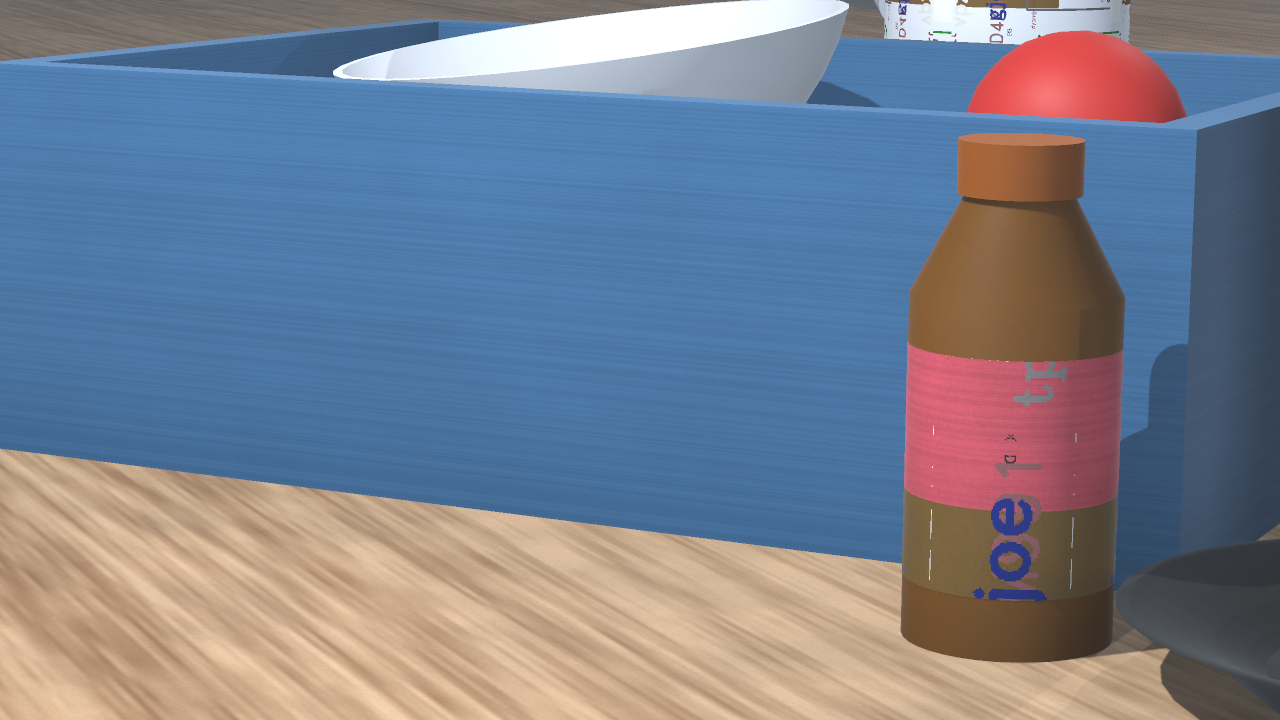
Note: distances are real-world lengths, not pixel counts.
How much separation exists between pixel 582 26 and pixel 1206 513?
34.8 cm

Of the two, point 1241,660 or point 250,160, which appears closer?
point 1241,660

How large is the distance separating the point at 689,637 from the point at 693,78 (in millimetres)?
228

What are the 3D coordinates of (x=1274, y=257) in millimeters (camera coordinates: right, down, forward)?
(174, -28, 824)

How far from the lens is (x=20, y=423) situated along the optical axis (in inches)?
36.75

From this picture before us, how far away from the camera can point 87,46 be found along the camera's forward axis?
261.1 centimetres

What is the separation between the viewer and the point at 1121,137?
75.7 centimetres

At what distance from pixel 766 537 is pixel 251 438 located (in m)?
0.169

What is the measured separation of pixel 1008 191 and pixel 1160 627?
0.107 meters

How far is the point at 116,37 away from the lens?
272.3 centimetres

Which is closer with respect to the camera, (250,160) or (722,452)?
(722,452)

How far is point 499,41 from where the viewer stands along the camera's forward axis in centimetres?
104.1

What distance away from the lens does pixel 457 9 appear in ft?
10.441

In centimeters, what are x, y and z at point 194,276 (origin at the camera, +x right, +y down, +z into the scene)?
(-13.2, -2.5, 89.5)

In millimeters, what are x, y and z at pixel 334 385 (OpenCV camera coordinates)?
(-89, 7, 878)

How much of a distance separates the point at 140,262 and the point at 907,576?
290mm

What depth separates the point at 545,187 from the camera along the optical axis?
2.741 ft

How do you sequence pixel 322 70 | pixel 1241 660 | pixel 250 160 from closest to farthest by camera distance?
pixel 1241 660 < pixel 250 160 < pixel 322 70

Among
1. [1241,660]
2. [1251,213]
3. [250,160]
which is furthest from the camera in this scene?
[250,160]

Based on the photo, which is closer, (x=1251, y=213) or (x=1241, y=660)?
(x=1241, y=660)

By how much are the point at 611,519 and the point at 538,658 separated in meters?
0.137

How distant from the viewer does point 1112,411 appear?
710 millimetres

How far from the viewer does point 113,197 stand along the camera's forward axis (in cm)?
90.4
